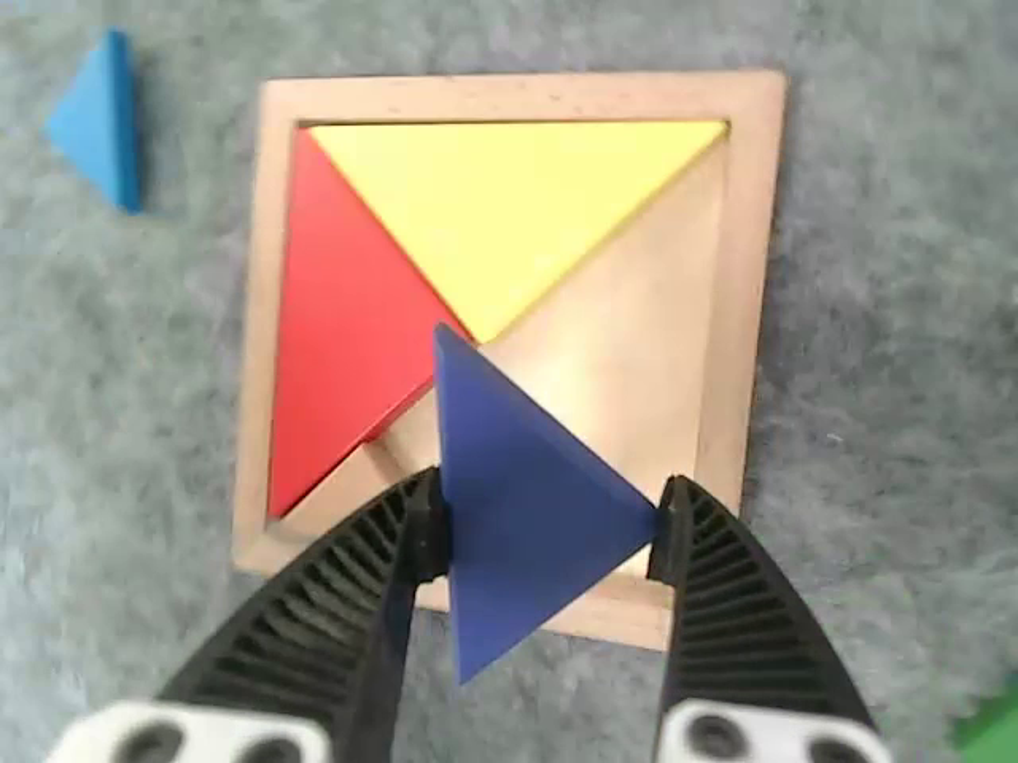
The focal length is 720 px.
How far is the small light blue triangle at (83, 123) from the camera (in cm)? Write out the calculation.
Physical span ≈ 2.6 cm
Opposite edges: (46, 127), (138, 119)
Apparent span = √((138 − 46)² + (127 − 119)²) = 92 px
Depth = focal length × physical span / apparent span = 720 × 2.6 / 92 = 20.3 cm
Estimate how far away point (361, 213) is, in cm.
17.2
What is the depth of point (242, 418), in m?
0.184
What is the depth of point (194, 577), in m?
0.195
